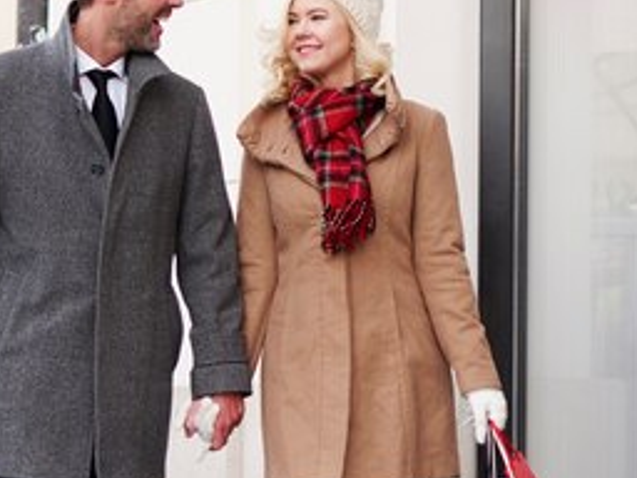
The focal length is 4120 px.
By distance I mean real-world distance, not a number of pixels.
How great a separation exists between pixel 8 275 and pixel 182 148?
51 cm

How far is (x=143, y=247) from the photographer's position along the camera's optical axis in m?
8.32

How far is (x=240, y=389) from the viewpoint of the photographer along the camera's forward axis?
27.5 feet

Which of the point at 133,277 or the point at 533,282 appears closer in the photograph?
the point at 133,277

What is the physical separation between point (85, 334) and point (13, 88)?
0.52 m

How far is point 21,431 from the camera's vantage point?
26.5 feet

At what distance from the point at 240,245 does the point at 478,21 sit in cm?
231

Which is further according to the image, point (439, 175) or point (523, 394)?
point (523, 394)

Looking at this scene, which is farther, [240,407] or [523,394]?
[523,394]

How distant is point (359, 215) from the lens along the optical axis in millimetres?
8354

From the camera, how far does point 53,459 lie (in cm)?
808

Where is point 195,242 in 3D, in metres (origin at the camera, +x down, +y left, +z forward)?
(0.01, 0.25, 8.47)

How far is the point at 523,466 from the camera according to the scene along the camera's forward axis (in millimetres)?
8348

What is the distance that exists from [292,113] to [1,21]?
6030mm

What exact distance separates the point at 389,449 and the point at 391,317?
0.99ft

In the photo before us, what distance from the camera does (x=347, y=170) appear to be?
8369 mm

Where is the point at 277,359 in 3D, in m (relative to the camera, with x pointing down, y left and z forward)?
(0.25, 0.08, 8.51)

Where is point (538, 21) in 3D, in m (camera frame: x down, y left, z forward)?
(-0.57, -0.57, 10.72)

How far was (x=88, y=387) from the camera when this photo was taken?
8.17m

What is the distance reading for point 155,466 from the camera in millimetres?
8300

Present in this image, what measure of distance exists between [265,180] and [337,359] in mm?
451
